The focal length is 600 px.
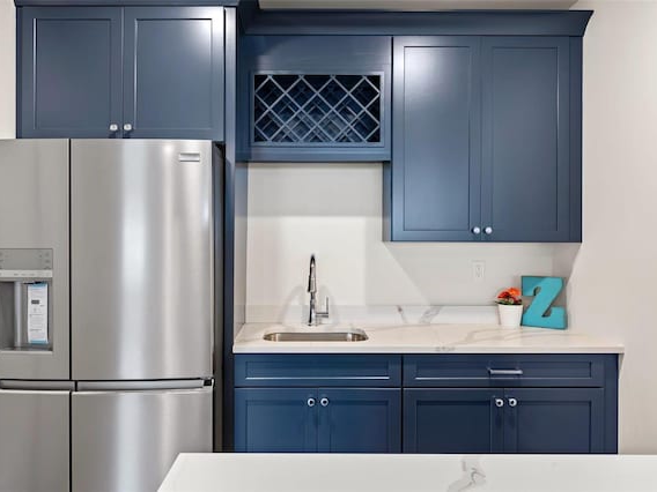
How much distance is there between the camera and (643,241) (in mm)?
2301

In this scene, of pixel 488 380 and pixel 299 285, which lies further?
pixel 299 285

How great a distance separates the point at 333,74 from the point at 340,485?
6.99 ft

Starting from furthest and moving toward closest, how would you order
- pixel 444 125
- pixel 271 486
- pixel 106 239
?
pixel 444 125 > pixel 106 239 > pixel 271 486

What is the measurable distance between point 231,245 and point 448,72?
1269mm

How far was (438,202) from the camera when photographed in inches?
109

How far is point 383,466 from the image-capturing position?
1.06 meters

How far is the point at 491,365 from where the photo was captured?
8.09ft

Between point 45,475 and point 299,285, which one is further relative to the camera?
point 299,285

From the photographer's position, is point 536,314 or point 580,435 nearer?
point 580,435

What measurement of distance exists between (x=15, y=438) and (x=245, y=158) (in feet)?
4.75

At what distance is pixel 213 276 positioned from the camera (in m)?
2.29

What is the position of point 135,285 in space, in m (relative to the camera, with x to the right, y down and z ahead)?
(-0.71, 0.15, 2.22)

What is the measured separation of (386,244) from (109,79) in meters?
1.51

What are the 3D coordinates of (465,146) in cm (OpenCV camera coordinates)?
(63, -46, 275)

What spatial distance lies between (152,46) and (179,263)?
0.91 m

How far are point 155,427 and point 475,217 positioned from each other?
1638 mm

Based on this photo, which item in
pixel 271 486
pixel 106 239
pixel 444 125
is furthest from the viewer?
pixel 444 125

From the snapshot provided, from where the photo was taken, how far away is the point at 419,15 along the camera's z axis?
2709mm

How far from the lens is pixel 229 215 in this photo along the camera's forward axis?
2479 millimetres

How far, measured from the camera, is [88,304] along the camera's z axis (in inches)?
86.9

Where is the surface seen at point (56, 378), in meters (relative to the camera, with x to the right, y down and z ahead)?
(-1.01, 0.49, 2.22)

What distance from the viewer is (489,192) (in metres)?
2.75
